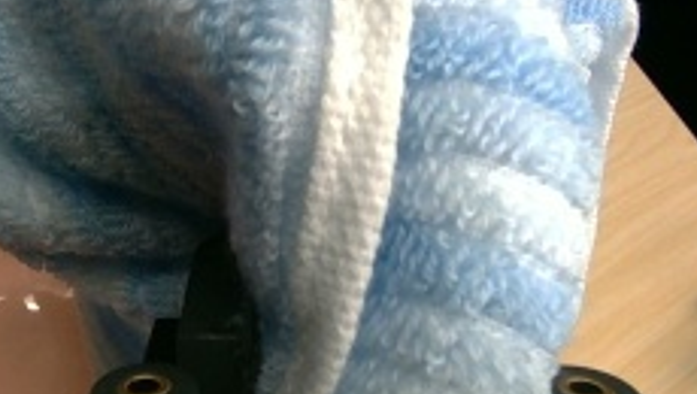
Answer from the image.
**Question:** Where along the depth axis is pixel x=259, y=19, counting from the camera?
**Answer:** around 71 mm

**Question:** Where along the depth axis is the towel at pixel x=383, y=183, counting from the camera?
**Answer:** around 70 mm

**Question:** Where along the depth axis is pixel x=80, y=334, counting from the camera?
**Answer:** around 280 mm

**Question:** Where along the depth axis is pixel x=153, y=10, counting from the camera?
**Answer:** around 74 mm

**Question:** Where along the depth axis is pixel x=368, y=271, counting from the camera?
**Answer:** around 70 mm

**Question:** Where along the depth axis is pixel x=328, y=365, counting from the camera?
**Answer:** around 71 mm

